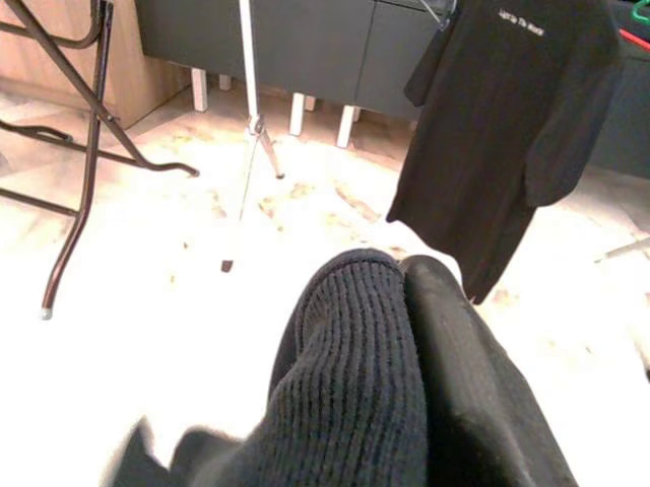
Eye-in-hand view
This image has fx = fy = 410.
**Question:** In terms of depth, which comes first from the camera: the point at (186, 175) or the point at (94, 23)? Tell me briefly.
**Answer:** Should be the point at (94, 23).

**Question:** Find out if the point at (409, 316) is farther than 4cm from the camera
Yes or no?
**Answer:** Yes.

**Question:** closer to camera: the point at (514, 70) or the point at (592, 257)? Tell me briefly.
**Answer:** Pretty sure it's the point at (514, 70).

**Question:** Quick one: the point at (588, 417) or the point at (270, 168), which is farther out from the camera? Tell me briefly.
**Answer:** Probably the point at (270, 168).

